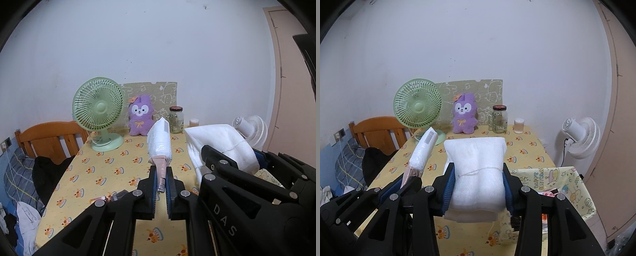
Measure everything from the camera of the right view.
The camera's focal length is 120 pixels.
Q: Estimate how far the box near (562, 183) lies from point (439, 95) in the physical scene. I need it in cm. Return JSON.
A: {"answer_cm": 54.9}
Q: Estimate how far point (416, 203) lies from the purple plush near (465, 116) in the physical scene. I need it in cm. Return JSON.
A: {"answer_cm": 59.3}
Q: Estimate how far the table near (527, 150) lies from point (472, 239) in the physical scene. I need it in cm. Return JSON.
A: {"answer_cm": 41.4}
